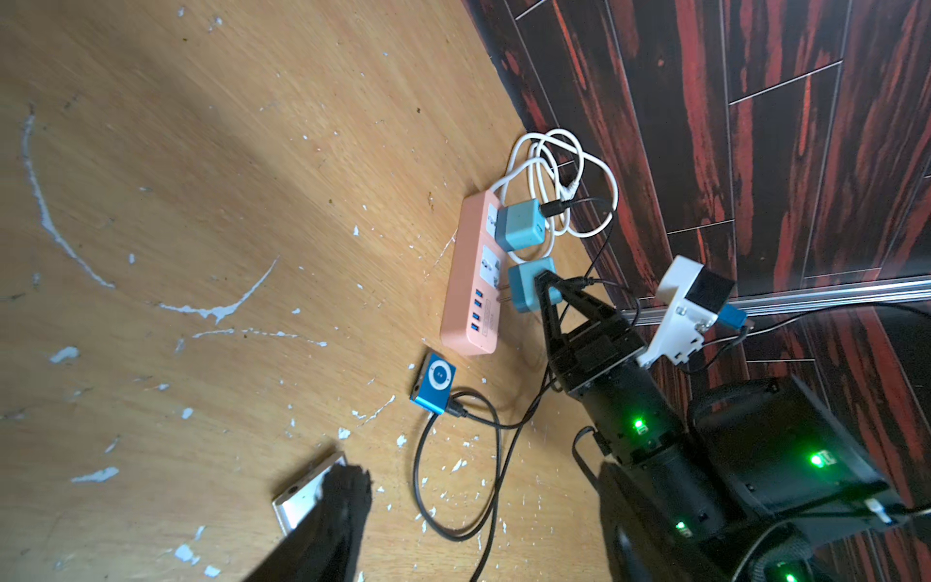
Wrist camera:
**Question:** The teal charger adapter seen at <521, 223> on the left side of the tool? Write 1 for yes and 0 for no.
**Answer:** 0

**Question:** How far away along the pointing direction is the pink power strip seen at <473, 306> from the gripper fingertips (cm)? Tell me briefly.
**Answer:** Approximately 20.0 cm.

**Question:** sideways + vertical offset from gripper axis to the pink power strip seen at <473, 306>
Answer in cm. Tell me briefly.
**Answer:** Shift 0.3 cm left and 5.6 cm down.

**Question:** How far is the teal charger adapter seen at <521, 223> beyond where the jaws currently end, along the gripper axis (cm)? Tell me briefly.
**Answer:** 26.5 cm ahead.

